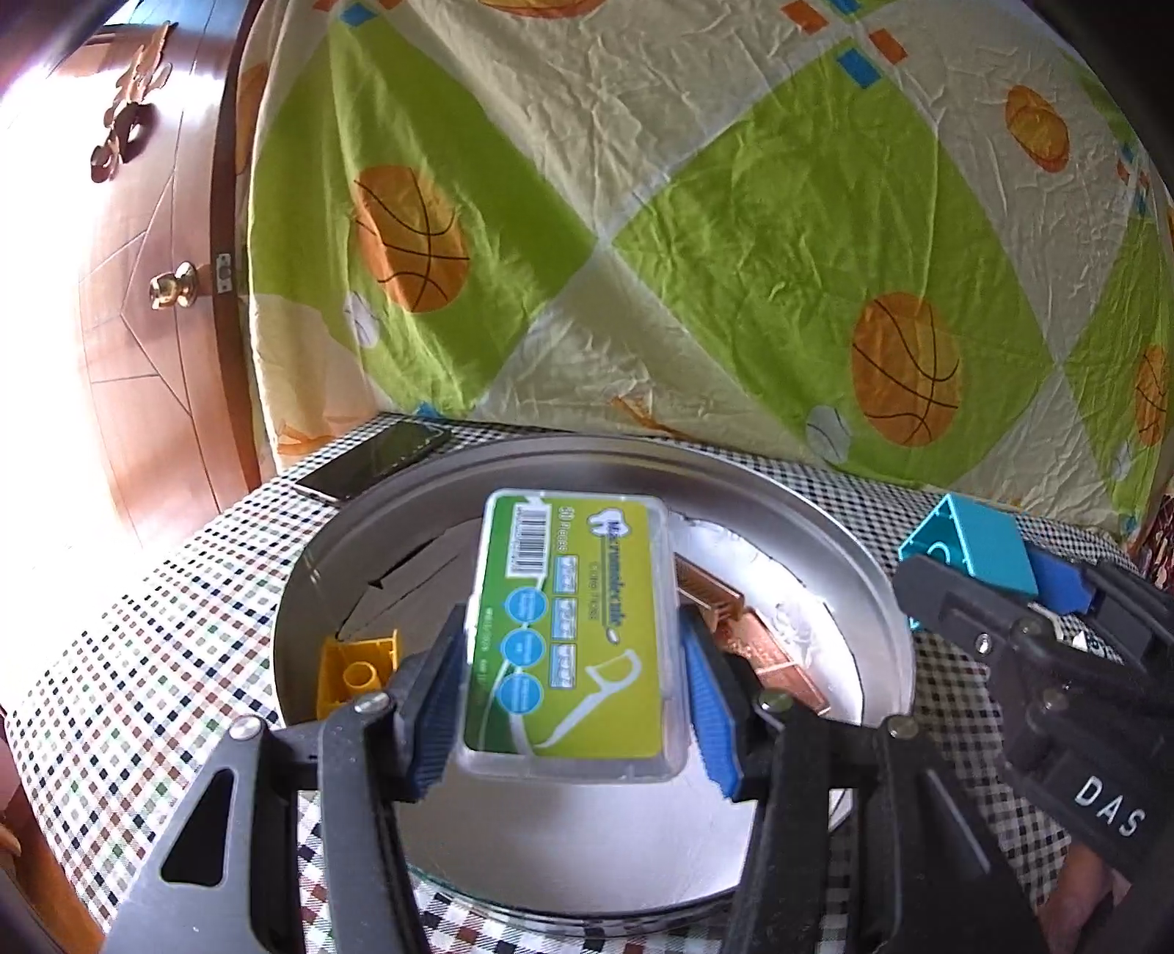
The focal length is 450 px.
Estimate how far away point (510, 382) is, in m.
0.434
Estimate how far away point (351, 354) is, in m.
0.456
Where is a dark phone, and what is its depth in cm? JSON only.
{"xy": [405, 442], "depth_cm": 41.2}
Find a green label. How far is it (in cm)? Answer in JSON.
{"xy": [564, 680], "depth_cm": 9.2}
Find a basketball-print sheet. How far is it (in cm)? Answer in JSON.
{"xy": [858, 236], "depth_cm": 28.7}
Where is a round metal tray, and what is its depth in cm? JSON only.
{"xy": [511, 875], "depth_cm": 11.4}
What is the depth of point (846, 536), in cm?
20.6
